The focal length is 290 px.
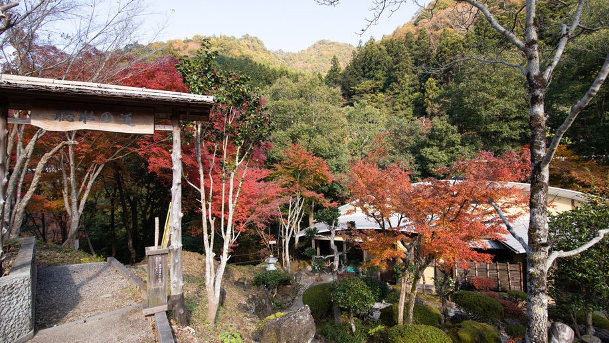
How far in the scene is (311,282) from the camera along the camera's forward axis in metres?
13.4

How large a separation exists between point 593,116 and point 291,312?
19.6 meters

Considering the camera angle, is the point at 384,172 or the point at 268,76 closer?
the point at 384,172

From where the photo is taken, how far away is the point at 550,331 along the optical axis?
4199mm

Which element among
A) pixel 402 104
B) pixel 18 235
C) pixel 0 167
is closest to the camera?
pixel 0 167

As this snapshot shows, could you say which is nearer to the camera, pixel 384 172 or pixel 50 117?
pixel 50 117

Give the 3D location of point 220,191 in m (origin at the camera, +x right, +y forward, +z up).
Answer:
(-3.05, 10.56, -0.71)

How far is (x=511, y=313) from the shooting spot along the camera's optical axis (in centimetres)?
859

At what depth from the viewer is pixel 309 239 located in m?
17.9

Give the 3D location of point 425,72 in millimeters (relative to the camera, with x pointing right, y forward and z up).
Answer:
(2350, 5637, 1930)

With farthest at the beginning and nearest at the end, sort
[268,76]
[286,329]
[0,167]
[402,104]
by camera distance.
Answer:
[268,76] > [402,104] > [286,329] > [0,167]

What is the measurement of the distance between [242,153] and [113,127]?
532 cm

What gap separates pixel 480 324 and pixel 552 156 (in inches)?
219

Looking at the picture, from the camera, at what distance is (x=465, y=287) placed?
11477 millimetres

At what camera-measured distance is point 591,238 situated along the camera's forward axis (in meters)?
5.54

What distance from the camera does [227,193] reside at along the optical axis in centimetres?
1041

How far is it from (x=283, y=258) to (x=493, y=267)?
902cm

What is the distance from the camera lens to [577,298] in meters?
5.87

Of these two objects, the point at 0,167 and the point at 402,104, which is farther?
the point at 402,104

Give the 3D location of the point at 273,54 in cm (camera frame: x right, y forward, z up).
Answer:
(-853, 7925, 3186)

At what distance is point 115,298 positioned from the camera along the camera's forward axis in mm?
5590

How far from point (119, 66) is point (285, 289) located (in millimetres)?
9757

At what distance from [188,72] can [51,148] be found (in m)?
8.68
